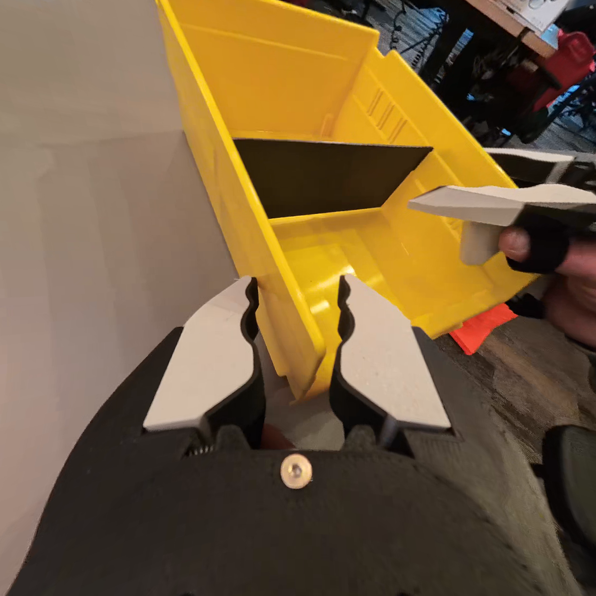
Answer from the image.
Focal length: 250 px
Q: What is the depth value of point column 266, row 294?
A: From the lens, point column 266, row 294 is about 5 in away.
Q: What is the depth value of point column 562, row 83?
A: From the lens, point column 562, row 83 is about 55 in away.
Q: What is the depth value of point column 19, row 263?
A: From the lens, point column 19, row 263 is about 6 in away.
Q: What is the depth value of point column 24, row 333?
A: From the lens, point column 24, row 333 is about 6 in away.
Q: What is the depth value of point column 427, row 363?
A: From the lens, point column 427, row 363 is about 3 in away.
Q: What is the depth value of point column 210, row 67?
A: From the lens, point column 210, row 67 is about 8 in away.
